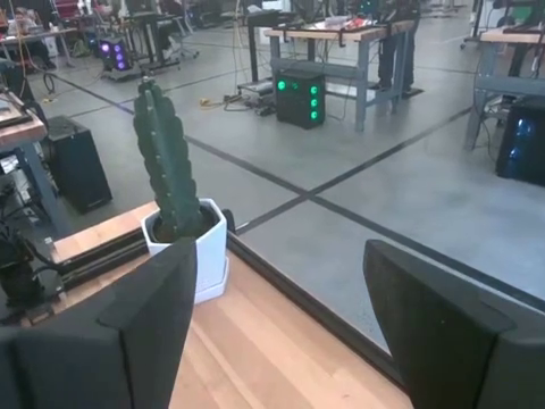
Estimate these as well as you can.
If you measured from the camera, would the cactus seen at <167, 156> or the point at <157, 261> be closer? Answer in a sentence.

In the depth comparison of the cactus seen at <167, 156> and the point at <157, 261>, the closer one is the point at <157, 261>.

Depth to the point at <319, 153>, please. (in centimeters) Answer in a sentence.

From where the picture was taken, the point at <319, 153> is about 312.5 cm away.

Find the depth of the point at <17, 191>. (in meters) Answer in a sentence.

Measured from the camera, the point at <17, 191> is 2.438 m away.

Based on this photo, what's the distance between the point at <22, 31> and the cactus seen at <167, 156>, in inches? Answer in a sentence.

From the point at <22, 31> to the cactus seen at <167, 156> it is 228.9 in.

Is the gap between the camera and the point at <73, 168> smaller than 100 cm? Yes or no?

No

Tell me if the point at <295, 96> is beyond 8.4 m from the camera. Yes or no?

No

